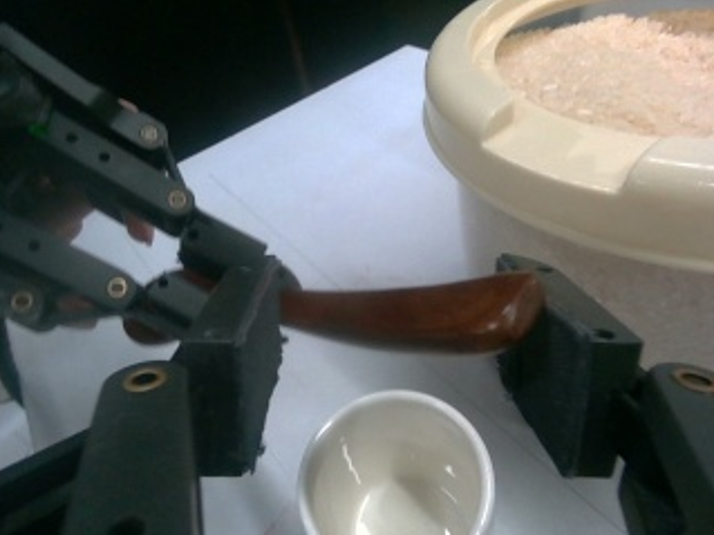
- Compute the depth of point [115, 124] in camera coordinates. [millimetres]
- 145 mm from the camera.
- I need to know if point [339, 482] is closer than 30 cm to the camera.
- Yep
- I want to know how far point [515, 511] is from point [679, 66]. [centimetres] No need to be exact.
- Roughly 19 cm.
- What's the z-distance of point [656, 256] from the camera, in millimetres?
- The camera is 122 mm from point [656, 256].
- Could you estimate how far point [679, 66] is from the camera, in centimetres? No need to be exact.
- Somewhere near 19 cm.
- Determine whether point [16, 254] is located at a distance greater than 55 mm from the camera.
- Yep
